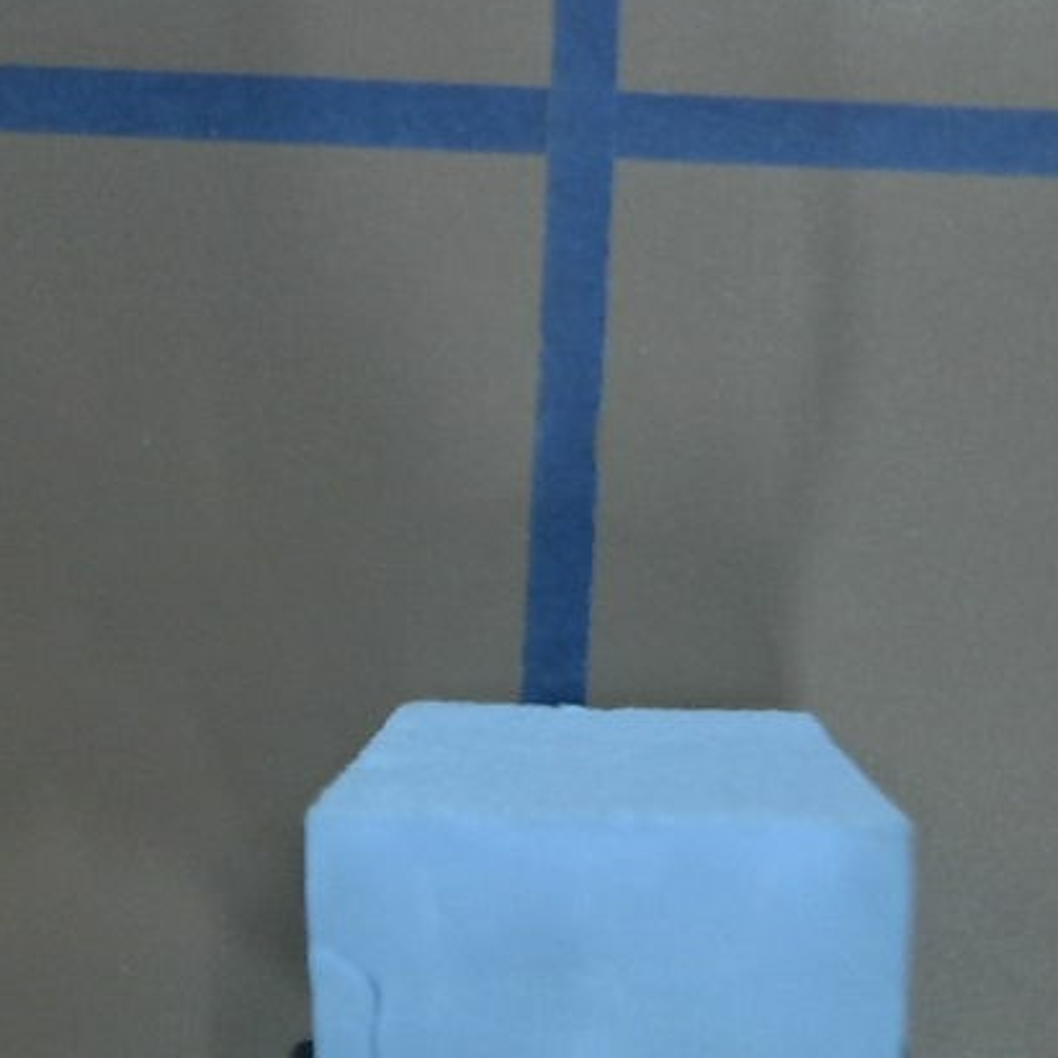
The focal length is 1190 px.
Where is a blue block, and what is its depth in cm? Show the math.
Pixel: (547, 879)
Edges: (307, 880), (909, 880)
Span in pixels = 909 - 307 = 602 px
Actual span: about 6.0 cm
Depth = focal length * actual span / span in pixels = 1190 * 6.0 / 602 = 11.9 cm
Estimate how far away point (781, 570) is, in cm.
18.2
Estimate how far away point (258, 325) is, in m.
0.181
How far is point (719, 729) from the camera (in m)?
0.157
